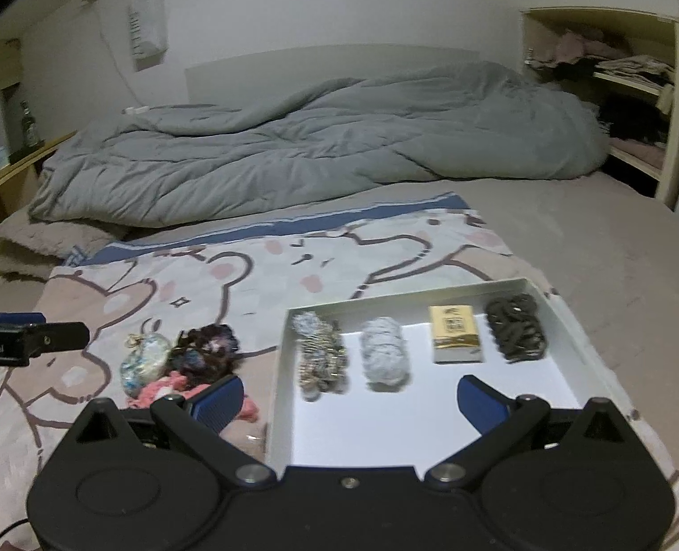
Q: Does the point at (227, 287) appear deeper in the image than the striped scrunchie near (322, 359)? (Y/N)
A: Y.
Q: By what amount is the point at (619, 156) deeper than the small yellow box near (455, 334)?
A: Approx. 41.2 centimeters.
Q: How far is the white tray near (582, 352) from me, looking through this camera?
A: Approx. 27.5 centimeters.
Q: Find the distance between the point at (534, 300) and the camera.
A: Approx. 34.9 centimeters.
